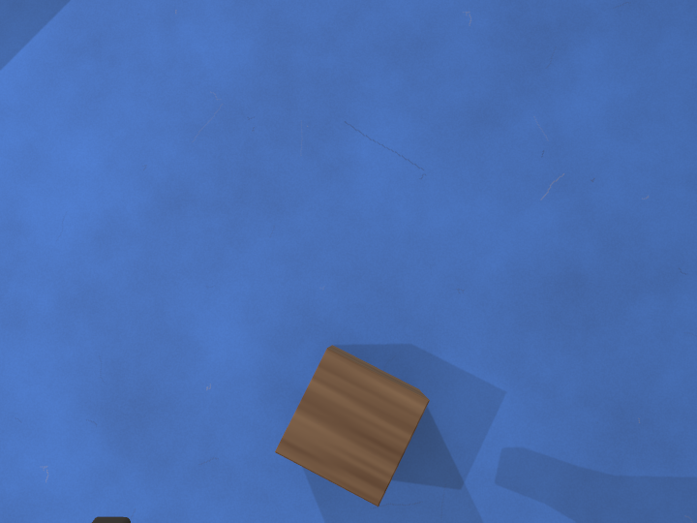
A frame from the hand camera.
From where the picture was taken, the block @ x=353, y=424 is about 21.8 centimetres away.
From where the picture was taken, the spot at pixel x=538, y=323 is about 26.3 centimetres away.
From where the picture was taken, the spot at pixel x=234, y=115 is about 27.6 centimetres away.
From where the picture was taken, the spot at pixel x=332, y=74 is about 27.7 centimetres away.
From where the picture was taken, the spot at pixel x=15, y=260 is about 27.0 centimetres away.
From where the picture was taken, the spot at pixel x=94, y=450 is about 26.1 centimetres away.
